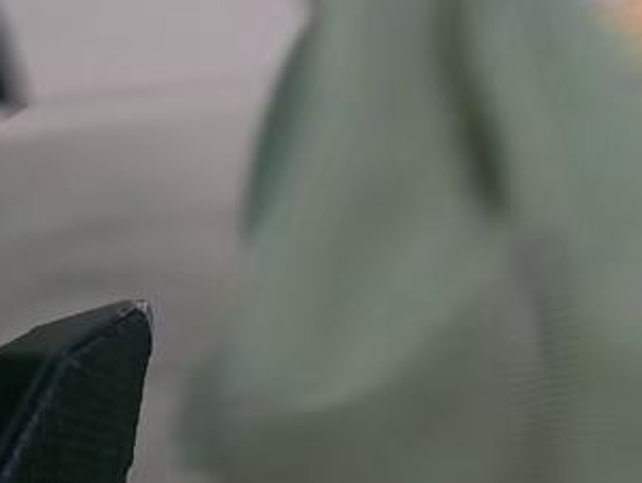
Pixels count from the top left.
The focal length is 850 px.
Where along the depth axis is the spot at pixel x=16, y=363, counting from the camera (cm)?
7.8

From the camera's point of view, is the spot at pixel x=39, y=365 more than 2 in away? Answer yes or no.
Yes

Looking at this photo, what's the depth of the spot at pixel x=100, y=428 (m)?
0.086

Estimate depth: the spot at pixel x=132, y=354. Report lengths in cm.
9.7

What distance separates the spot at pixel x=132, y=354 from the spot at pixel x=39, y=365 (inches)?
0.8

